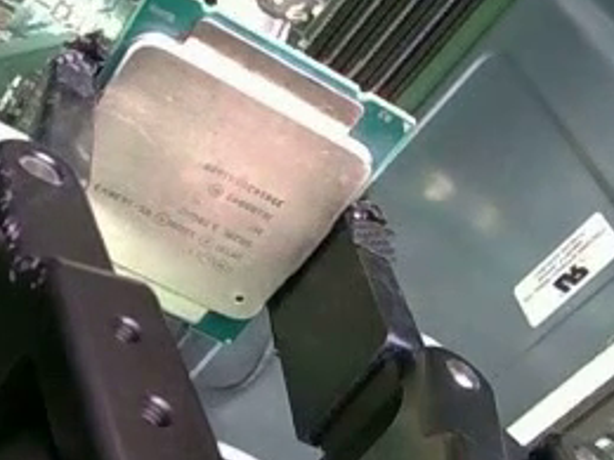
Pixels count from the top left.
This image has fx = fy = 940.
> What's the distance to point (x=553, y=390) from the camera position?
8.6 in
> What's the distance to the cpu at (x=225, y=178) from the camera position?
5.7 in
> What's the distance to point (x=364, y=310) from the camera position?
5.4 in
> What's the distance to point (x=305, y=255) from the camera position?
6.1 in
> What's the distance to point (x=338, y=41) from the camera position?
12.6 in
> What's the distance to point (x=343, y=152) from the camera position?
5.7 in
